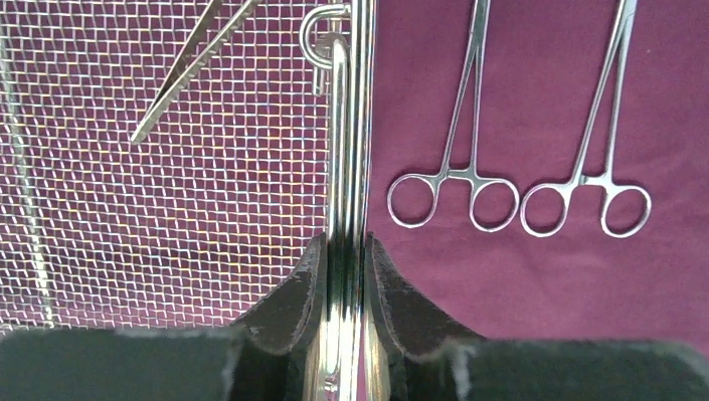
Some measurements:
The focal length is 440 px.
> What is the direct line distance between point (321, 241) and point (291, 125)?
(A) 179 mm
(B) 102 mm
(B) 102 mm
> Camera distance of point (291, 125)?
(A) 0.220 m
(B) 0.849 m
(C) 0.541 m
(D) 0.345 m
(A) 0.220 m
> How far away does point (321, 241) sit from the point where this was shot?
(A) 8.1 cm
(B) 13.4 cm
(B) 13.4 cm
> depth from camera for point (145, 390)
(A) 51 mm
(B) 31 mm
(B) 31 mm
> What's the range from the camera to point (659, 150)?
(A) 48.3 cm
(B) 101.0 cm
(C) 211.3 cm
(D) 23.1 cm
(D) 23.1 cm
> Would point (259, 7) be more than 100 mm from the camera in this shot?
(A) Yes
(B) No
(A) Yes
